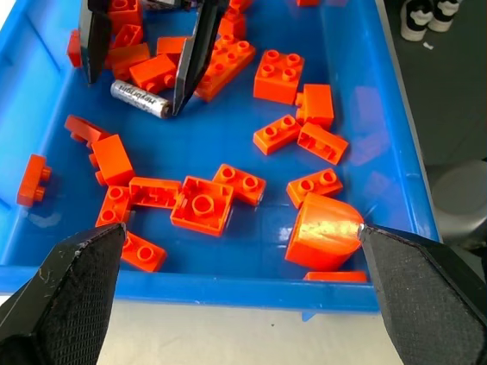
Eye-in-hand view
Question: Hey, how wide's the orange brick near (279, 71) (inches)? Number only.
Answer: 1.1

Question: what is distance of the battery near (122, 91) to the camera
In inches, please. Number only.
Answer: 9.2

